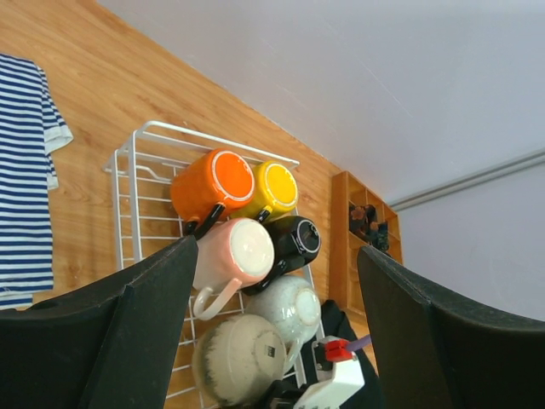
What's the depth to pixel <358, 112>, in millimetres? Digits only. 725
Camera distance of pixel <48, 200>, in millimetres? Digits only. 384
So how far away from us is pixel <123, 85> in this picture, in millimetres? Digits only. 505
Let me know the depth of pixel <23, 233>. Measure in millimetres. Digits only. 346
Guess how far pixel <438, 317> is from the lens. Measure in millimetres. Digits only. 74
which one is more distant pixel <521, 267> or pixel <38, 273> pixel <521, 267>
